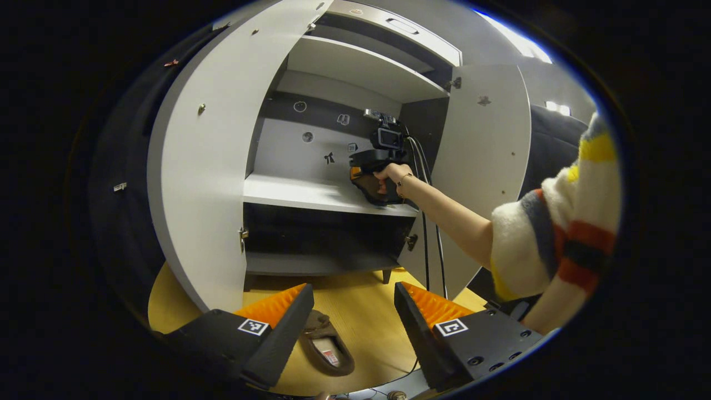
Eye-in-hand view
pixel (375,232) range from camera - 68.3 cm
pixel (462,241) compared to pixel (469,163), nearer - pixel (462,241)
pixel (291,225) depth - 60.6 cm
distance from pixel (469,163) to pixel (462,241) - 24.0 cm
greater camera distance (pixel (349,131), pixel (369,176)) - pixel (349,131)
